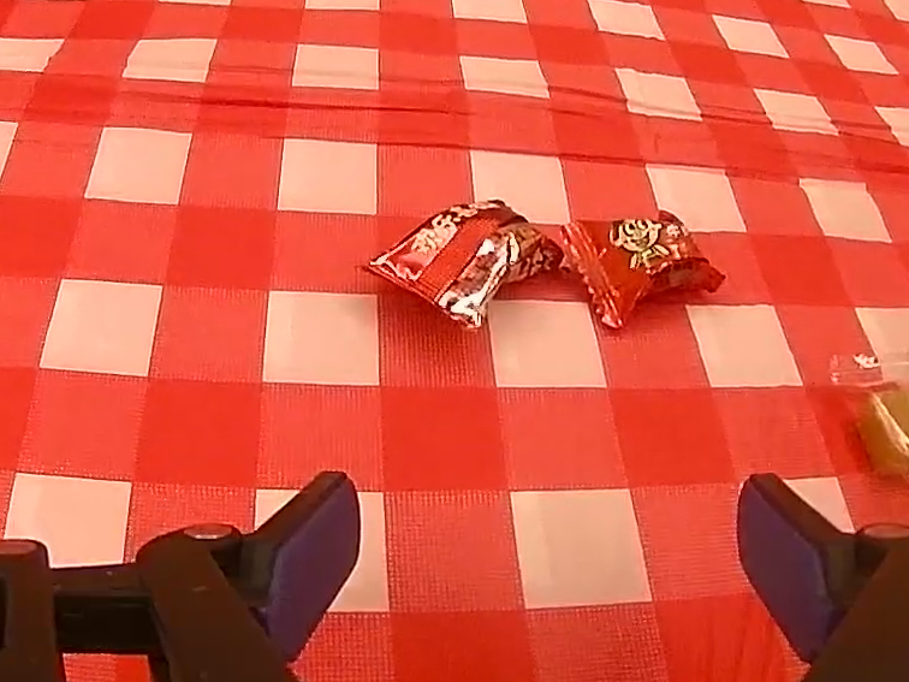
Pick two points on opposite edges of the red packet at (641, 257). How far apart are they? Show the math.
True size: about 3.1 cm
Edge pixels: (583, 280), (692, 238)
Size in the image = sqrt((692 - 583)^2 + (280 - 238)^2) = 117 px
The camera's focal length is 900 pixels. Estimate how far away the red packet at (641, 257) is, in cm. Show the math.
Depth = focal length * true size / size in the image = 900 * 3.1 / 117 = 23.8 cm
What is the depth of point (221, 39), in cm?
28.5
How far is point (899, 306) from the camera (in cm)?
26.1
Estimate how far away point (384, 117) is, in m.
0.271
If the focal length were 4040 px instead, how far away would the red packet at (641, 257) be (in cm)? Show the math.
Depth = focal length * true size / size in the image = 4040 * 3.1 / 117 = 107.0 cm
